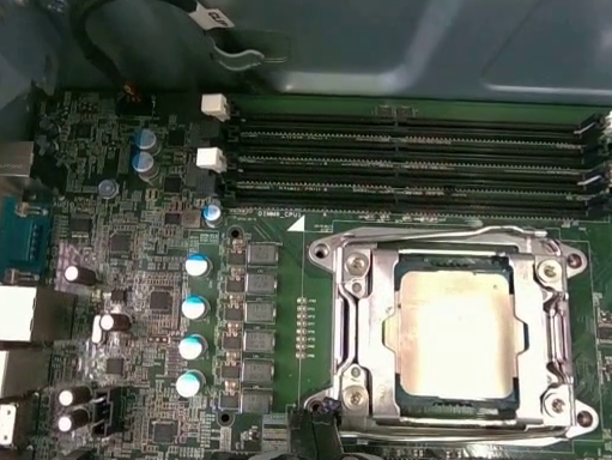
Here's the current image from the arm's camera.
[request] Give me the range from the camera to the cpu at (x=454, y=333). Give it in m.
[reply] approx. 0.167m
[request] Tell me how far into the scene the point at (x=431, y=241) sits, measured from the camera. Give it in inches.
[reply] approx. 7.0in
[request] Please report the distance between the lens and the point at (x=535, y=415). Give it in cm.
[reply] approx. 16.4cm
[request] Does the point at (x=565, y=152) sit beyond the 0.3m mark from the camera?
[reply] no
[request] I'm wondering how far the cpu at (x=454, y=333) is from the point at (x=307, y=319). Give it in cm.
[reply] approx. 5.2cm
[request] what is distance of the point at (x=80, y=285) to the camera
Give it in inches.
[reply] approx. 6.8in
